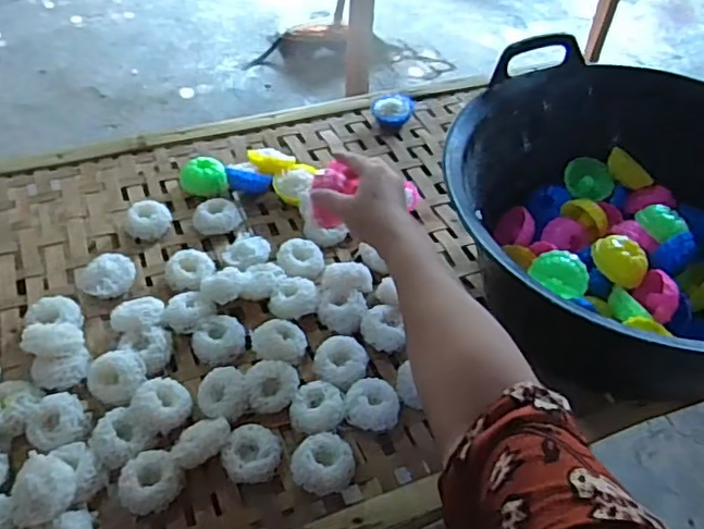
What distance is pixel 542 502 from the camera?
31.7 centimetres

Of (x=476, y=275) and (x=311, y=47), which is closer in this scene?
(x=476, y=275)

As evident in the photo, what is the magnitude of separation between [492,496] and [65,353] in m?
0.44

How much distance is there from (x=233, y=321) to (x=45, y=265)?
24.8 centimetres

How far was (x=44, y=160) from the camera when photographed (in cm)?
85.1

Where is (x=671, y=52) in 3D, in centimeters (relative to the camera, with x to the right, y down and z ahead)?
(89.0, -58.7, 166.4)

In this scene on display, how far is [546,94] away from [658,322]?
29.2 cm

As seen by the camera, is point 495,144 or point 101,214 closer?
point 495,144

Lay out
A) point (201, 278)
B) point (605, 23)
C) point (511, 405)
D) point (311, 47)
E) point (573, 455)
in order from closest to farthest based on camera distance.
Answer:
point (573, 455), point (511, 405), point (201, 278), point (605, 23), point (311, 47)

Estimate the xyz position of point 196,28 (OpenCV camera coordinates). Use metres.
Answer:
(-0.428, -0.657, 1.747)

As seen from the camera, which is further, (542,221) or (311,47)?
(311,47)

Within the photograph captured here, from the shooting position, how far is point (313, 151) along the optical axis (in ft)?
2.86

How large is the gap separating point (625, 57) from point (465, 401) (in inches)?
62.37

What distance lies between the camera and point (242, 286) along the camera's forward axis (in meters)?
0.66

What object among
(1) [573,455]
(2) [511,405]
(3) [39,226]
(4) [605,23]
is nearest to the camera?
(1) [573,455]

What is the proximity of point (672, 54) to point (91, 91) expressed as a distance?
1.53 metres

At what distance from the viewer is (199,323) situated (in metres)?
0.64

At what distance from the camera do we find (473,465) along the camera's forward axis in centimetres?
36.3

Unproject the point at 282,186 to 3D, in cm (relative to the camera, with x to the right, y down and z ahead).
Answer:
(-8.5, -9.8, 78.5)

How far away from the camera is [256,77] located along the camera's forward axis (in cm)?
161.2

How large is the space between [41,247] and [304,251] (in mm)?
309

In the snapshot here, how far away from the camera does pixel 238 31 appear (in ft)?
5.76

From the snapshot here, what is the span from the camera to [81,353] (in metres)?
0.61
